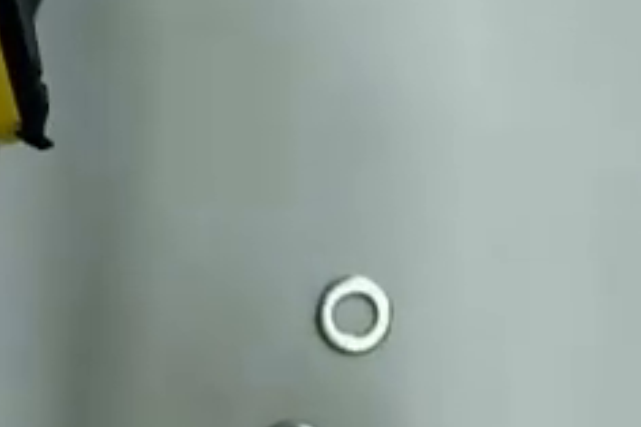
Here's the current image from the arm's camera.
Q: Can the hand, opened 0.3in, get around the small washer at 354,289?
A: nope
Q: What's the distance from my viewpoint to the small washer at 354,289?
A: It's 14.3cm away.
